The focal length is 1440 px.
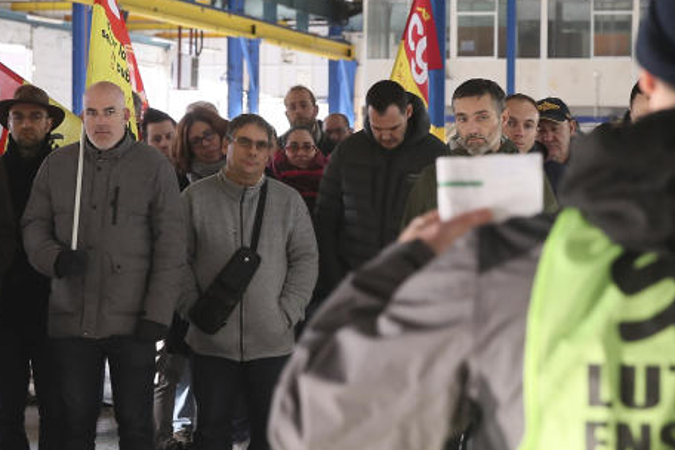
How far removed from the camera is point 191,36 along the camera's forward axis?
30403 millimetres

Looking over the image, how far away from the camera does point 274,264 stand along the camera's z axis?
5713mm

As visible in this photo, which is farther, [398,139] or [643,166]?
[398,139]

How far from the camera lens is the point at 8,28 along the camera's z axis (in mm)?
30609

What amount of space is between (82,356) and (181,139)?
204 cm

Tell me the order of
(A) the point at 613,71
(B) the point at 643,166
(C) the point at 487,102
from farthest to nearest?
1. (A) the point at 613,71
2. (C) the point at 487,102
3. (B) the point at 643,166

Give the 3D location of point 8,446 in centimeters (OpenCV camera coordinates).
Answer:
(-136, 91, 601)

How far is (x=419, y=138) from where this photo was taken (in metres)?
5.73

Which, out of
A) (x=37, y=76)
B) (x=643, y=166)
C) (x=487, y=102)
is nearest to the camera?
(x=643, y=166)

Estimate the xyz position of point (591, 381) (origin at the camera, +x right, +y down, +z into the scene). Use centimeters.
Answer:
(23, 14, 132)

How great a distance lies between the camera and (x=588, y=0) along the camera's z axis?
26.8 metres

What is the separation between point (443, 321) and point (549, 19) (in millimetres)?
26341

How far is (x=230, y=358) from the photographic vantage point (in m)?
5.68

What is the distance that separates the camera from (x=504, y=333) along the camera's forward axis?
137cm

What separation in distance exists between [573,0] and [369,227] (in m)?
22.1

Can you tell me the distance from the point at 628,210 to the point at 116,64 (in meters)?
4.86

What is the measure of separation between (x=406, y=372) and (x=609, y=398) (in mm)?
202

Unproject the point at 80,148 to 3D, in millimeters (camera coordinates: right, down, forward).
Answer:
(-961, -286, 5400)

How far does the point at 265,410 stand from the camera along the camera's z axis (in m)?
5.82

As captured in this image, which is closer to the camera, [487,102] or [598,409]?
[598,409]

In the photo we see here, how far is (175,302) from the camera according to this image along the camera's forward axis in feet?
17.8

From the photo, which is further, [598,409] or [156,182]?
[156,182]

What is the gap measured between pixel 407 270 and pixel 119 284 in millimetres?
3931
